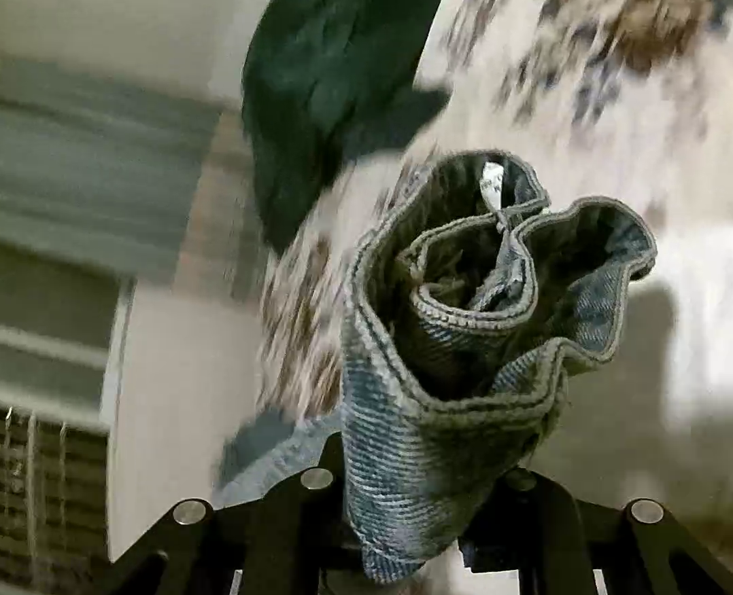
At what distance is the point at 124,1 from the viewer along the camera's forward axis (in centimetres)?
120.3

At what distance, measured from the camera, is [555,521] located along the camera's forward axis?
63 millimetres

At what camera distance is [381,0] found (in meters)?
0.880

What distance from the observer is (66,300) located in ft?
4.779

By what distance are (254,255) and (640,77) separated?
62.19 inches

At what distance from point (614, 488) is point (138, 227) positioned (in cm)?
171.6

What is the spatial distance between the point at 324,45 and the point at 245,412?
4.444 feet

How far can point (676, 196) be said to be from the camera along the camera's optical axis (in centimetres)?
28.0

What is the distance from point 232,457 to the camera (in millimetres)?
952

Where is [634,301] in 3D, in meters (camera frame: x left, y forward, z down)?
(-0.220, 0.296, 0.005)

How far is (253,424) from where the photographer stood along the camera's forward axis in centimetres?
108.1

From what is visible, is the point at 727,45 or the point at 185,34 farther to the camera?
the point at 185,34

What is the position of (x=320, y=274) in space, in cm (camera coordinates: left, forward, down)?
(11.1, 100.9, -5.4)

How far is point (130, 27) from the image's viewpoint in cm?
133.0

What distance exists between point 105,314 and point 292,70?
1.283 metres

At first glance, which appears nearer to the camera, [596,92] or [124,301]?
[596,92]

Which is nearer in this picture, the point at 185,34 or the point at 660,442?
the point at 660,442
